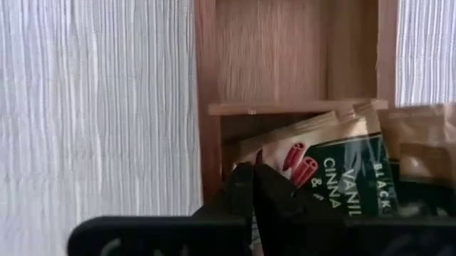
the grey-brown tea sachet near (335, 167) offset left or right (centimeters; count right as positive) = 3.4
